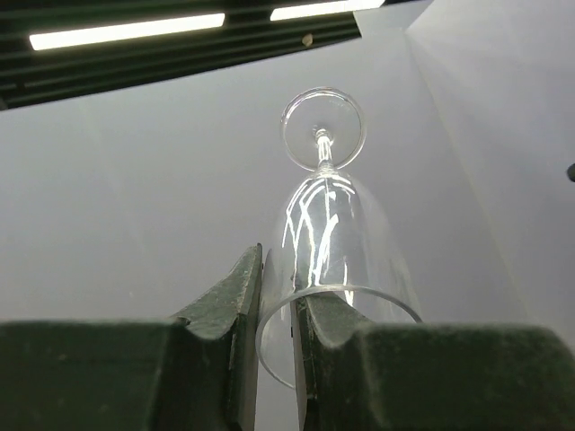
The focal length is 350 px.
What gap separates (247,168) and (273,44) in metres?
2.696

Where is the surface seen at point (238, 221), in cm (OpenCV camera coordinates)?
(-8.2, 0.7, 68.7)

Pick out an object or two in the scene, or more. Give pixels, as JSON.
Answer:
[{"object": "glass", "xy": [334, 229]}]

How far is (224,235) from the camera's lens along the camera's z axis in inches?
26.46

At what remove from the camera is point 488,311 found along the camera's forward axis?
89.5 cm

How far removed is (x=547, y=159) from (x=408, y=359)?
3.062ft

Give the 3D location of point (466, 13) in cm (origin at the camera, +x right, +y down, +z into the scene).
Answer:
(41.6, -45.7, 77.8)

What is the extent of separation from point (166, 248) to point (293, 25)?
111.80 inches

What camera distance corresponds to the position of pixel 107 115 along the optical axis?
0.634 meters

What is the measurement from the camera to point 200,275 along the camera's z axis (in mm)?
643

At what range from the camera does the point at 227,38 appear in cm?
269.4

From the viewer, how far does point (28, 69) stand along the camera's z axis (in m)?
2.116

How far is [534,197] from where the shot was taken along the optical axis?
81.3cm

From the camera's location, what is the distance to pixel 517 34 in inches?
27.95

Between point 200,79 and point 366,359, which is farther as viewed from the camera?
point 200,79

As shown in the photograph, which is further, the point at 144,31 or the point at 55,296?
the point at 144,31

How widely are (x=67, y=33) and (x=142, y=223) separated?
6.576ft

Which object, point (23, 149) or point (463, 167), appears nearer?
point (23, 149)
